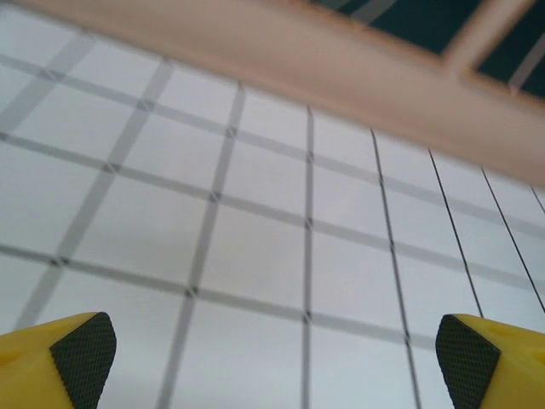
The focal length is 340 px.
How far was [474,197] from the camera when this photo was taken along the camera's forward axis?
0.484 metres

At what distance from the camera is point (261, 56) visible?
0.465m

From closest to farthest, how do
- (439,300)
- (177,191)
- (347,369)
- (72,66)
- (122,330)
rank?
(122,330) → (347,369) → (177,191) → (439,300) → (72,66)

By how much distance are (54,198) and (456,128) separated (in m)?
0.544

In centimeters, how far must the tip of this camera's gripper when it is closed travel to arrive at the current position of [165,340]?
17.8

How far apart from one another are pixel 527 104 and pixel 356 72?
0.256 meters

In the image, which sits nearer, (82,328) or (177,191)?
(82,328)

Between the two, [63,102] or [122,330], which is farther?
[63,102]

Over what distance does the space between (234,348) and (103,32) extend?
1.380 feet

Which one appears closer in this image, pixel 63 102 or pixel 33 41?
pixel 63 102

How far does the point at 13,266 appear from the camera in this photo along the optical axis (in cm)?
23.7

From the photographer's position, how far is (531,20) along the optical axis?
40.4cm

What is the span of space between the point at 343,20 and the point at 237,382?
42.1cm

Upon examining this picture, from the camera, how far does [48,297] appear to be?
0.764ft

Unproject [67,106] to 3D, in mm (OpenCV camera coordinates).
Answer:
(-207, -102, 340)

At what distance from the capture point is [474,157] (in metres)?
0.549

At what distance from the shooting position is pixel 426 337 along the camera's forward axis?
1.035ft

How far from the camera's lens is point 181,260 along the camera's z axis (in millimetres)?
282

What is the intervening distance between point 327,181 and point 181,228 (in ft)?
0.603

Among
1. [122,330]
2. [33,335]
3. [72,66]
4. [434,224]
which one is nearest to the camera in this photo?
[33,335]

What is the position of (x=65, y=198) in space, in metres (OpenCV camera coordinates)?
(-0.173, -0.007, 0.280)

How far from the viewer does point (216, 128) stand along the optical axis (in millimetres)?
393

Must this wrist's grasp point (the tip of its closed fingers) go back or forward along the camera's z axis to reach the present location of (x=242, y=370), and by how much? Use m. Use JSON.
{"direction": "forward", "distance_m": 0.153}

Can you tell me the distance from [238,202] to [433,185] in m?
0.291

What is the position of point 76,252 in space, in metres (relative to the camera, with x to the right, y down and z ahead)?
(-0.150, 0.035, 0.257)

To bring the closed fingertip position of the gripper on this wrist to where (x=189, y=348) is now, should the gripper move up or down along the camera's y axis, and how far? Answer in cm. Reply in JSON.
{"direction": "down", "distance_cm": 6.9}

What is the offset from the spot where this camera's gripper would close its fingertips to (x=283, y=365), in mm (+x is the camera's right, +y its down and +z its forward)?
(8, 88, 164)
